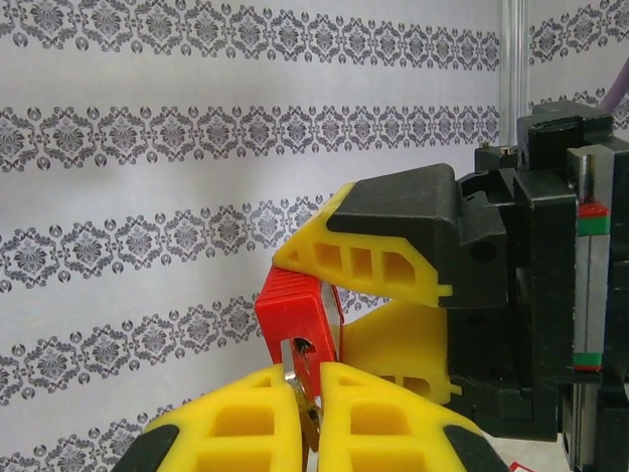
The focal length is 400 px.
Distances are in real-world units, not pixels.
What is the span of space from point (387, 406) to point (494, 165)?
14.3 cm

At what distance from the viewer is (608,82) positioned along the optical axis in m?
0.640

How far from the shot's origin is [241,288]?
1.900 ft

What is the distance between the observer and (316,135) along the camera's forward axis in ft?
2.000

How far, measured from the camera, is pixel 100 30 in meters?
0.464

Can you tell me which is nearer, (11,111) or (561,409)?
(561,409)

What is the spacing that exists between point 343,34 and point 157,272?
44.9 centimetres

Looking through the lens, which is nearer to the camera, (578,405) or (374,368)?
(578,405)

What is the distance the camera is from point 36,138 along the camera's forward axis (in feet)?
1.457

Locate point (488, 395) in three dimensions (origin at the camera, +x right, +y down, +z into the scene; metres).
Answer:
(0.046, 0.042, 0.105)

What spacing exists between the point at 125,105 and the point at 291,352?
18.57 inches

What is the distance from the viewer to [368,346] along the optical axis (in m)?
0.137

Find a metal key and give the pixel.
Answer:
[307,417]

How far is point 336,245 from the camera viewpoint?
119 mm

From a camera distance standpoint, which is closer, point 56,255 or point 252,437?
point 252,437

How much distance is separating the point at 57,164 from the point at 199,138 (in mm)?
171

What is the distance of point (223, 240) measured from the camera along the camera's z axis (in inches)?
22.00

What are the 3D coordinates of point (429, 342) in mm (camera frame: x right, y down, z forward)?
(36, 34, 125)
